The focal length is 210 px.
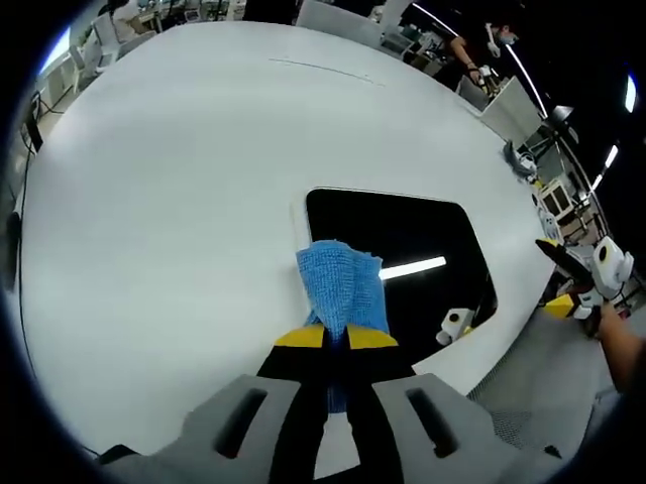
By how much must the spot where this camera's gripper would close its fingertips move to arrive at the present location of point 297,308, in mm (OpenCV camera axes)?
(-20, -3, 13)

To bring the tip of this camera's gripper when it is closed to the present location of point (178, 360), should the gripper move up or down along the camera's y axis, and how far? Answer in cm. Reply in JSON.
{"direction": "down", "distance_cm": 2.8}

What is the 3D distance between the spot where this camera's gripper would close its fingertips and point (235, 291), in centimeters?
6.3

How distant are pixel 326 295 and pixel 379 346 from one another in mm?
43

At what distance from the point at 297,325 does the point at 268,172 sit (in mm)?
129

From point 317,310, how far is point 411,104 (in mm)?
510

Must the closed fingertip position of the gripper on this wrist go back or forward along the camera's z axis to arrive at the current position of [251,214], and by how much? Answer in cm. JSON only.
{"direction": "forward", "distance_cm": 3.1}

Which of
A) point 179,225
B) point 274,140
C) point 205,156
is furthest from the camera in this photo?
point 274,140

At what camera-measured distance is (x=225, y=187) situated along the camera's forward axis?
0.16m

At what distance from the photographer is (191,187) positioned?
14.6 cm

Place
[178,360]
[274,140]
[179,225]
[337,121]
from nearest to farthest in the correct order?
[178,360] < [179,225] < [274,140] < [337,121]

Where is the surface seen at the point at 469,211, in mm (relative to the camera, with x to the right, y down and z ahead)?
(215, -42, 281)

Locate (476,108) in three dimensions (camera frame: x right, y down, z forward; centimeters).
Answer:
(110.8, -98.8, 111.8)

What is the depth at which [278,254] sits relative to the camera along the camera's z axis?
0.491 ft

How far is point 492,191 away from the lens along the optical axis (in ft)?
1.21

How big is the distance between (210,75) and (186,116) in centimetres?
14.0

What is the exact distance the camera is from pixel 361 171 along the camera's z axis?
221 millimetres

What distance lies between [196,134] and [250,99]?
0.318 ft

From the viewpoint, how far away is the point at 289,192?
0.18 m

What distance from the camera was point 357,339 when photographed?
0.306 feet

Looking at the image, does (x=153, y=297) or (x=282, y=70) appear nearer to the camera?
(x=153, y=297)

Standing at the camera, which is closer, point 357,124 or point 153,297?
point 153,297

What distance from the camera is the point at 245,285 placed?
132 millimetres

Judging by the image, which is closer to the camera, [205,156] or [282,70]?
[205,156]

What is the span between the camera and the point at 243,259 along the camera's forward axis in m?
0.14

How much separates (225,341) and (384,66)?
86.7cm

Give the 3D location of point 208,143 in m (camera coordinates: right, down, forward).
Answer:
(-0.121, -0.093, 0.170)
